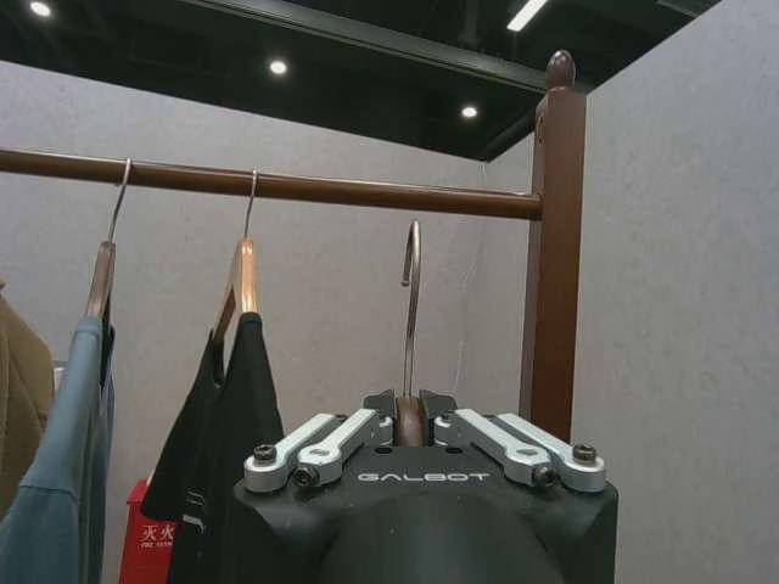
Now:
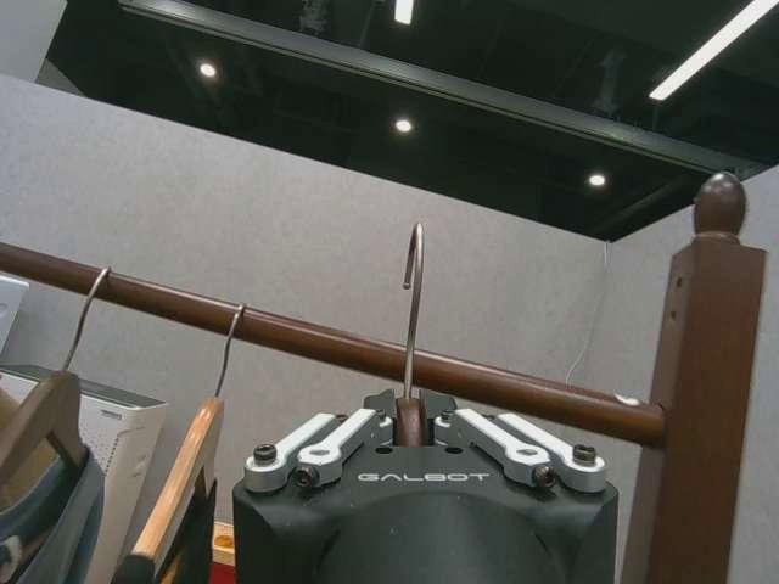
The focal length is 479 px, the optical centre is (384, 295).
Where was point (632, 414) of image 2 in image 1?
[520, 202]
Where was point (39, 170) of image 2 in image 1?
out of view
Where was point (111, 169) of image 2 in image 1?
out of view
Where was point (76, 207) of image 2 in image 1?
out of view
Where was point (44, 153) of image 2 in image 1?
out of view
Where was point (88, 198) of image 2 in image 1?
out of view
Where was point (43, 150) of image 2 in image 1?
out of view
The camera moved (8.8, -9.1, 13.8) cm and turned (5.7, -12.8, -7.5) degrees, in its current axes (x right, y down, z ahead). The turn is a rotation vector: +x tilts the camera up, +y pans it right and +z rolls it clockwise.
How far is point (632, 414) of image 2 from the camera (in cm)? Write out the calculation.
In image 1: (520, 202)
Lens distortion: small
Corrected for the turn = (520, 202) rotated by (-5.7, 12.8, 7.5) degrees = (652, 271)
Shift in y = 271 − 414 = -143 px
Pixels from centre = 271 − 295 = -24 px
Depth = (focal length × move down − pixels from centre × move ahead) ÷ shift = (479 × (-9.1) − (-24) × 13.8) ÷ (-143) = (-4358.9 − (-331.2)) ÷ (-143) = -4027.7 ÷ (-143) = 28.2 cm
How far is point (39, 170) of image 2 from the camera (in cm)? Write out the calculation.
In image 1: out of view, so can't triangulate
Estimated depth ≈ 110.3 cm
